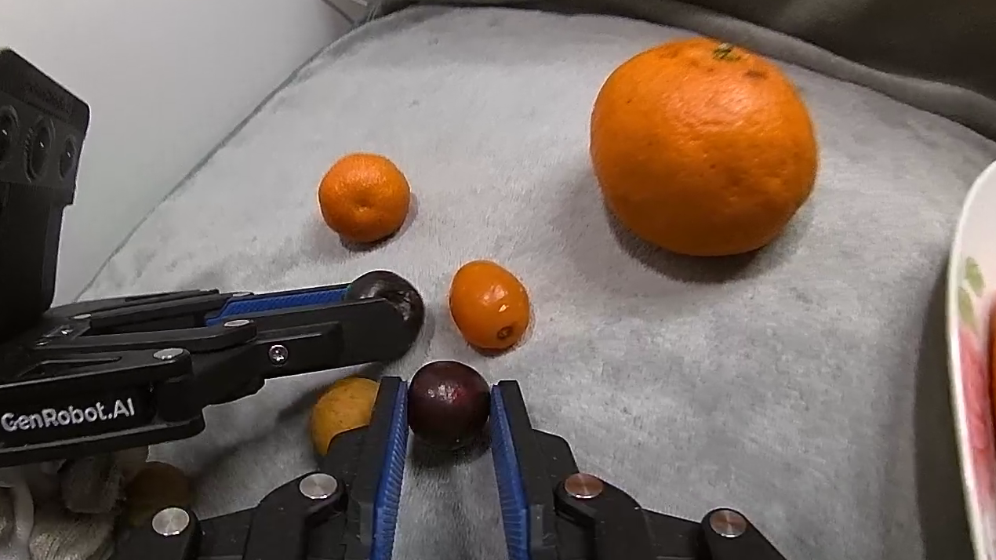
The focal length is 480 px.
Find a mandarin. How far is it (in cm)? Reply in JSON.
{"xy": [363, 194], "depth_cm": 18.5}
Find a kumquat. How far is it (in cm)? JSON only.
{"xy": [488, 304], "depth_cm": 13.7}
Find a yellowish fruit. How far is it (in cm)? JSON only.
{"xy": [342, 410], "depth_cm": 13.0}
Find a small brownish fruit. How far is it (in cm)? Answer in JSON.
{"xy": [157, 486], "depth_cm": 13.9}
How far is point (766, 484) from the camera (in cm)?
9.0
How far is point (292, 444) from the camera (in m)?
0.149
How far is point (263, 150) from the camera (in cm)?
29.4
